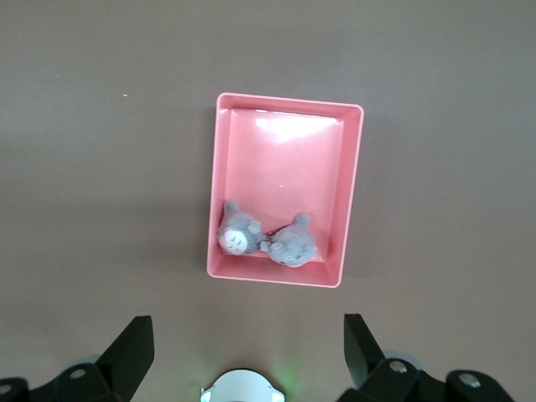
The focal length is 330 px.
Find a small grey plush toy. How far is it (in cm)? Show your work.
Pixel: (291, 247)
Endpoints: (282, 229), (307, 261)
Apparent span = sqrt((307 - 282)^2 + (261 - 229)^2) = 41 px
Physical span: about 7.6 cm
Depth = focal length * physical span / apparent span = 330 * 7.6 / 41 = 61.2 cm
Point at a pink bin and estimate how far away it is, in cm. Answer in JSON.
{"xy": [286, 152], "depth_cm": 64.0}
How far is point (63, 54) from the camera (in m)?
0.61
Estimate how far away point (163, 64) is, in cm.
61.3
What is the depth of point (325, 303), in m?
0.69
